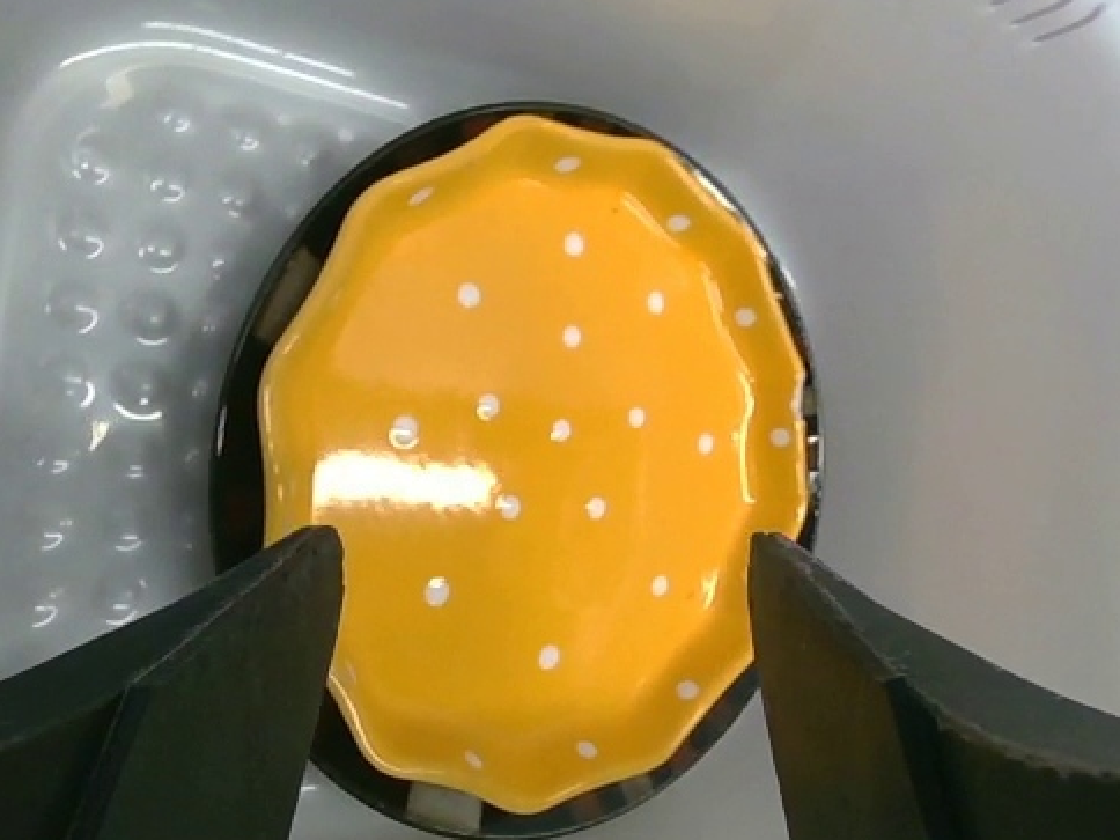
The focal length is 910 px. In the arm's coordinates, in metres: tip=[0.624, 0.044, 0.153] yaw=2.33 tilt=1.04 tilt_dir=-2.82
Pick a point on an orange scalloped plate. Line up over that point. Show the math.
Orange scalloped plate: pixel (528, 389)
Where the gripper would land: (332, 511)
Error right in the picture ≈ 0.059 m
Error up in the picture ≈ 0.033 m
Picture right, in the arm's axes = (cos(yaw), sin(yaw)) = (cos(2.33), sin(2.33)) = (-0.688, 0.725)
Picture up, in the arm's axes = (-sin(yaw), cos(yaw)) = (-0.725, -0.688)
Move = error right * picture right + error up * picture up = 0.059 * (-0.688, 0.725) + 0.033 * (-0.725, -0.688) = (-0.065, 0.020) m
New position = tip + move = (0.624, 0.044) + (-0.065, 0.020) = (0.559, 0.064) m
Distance to move = sqrt((-0.065)^2 + 0.020^2) = 0.068 m
Lined up already (within 0.02 m)? 0.068 >= 0.02, so no
